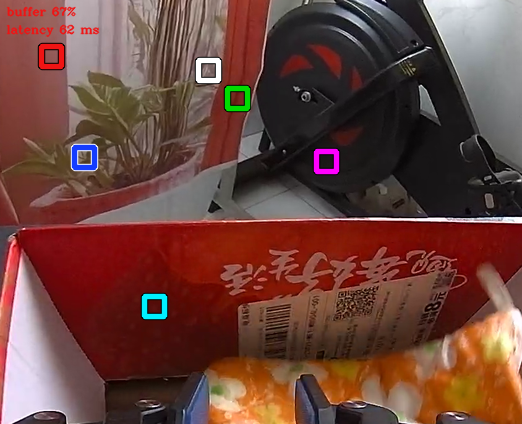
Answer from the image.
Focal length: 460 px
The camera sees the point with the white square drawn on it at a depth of 0.79 m.
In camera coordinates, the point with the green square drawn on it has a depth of 0.89 m.
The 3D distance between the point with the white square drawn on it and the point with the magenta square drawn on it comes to 0.46 m.
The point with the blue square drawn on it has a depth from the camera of 0.71 m.
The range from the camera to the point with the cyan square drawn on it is 0.22 m.
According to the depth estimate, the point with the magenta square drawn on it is 1.15 m from the camera.
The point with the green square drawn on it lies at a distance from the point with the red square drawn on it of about 0.39 m.
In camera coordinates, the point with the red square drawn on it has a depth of 0.58 m.
